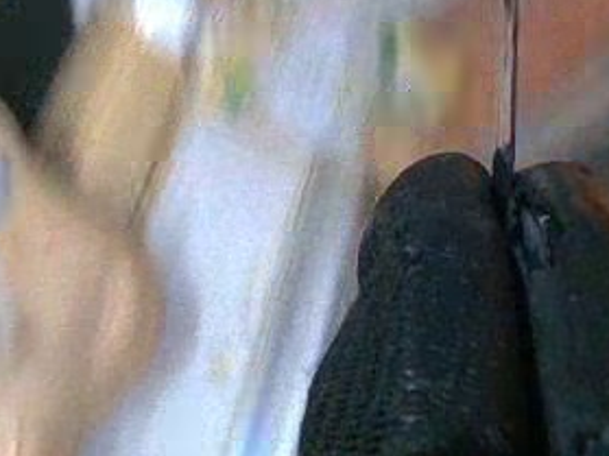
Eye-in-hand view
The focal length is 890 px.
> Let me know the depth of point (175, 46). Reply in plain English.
The camera is separated from point (175, 46) by 16 inches.
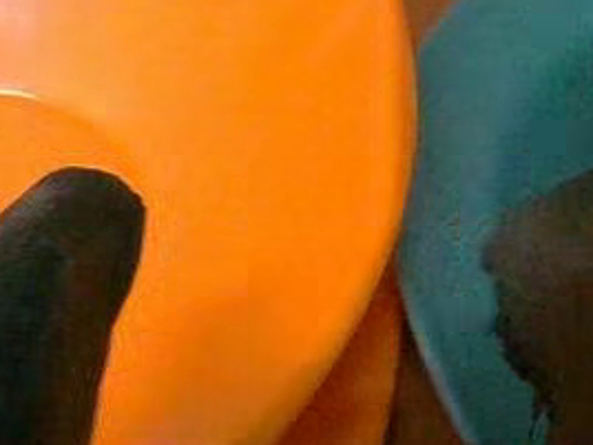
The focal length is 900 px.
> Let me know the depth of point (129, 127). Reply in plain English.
The camera is separated from point (129, 127) by 9 inches.
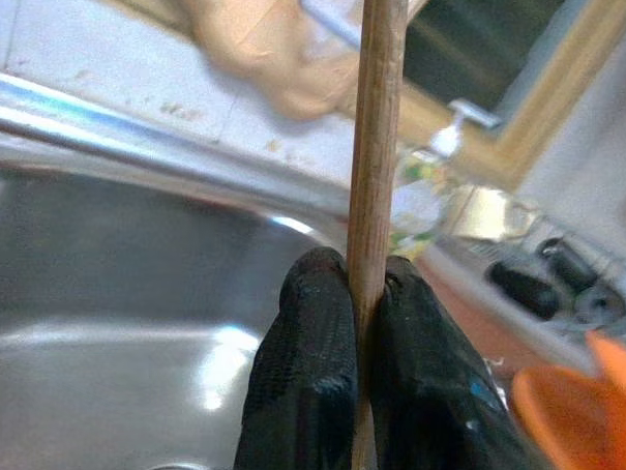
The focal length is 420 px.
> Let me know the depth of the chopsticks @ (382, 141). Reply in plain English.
The camera is separated from the chopsticks @ (382, 141) by 3 inches.
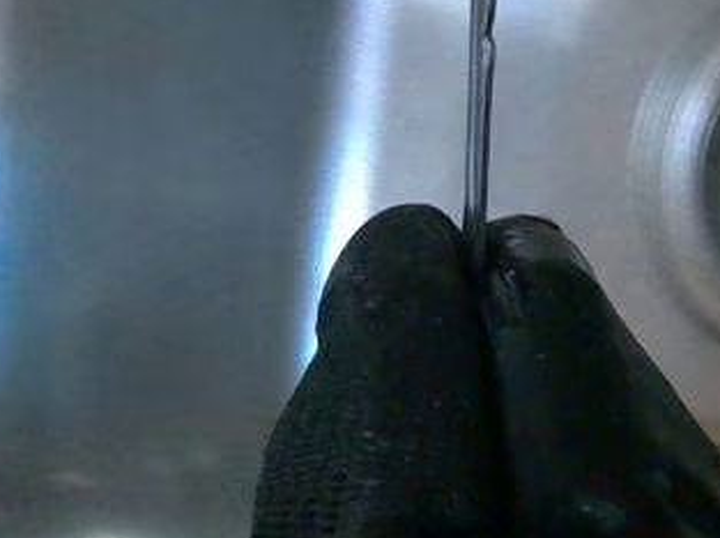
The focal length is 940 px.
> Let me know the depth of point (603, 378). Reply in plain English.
The camera is separated from point (603, 378) by 3 inches.
